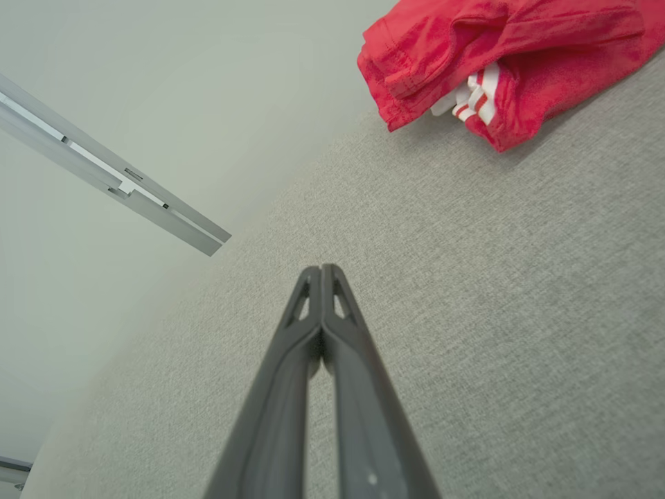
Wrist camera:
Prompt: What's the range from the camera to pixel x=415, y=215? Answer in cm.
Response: 22.4 cm.

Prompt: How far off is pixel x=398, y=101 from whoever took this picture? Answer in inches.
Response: 9.4 in from the camera.

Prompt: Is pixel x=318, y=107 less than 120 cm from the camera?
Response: yes

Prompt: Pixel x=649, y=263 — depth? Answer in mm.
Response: Estimated at 136 mm.

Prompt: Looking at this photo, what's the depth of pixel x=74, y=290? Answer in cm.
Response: It's 75.1 cm away.

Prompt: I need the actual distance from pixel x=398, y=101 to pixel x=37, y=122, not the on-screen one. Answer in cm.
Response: Close to 66.0 cm.

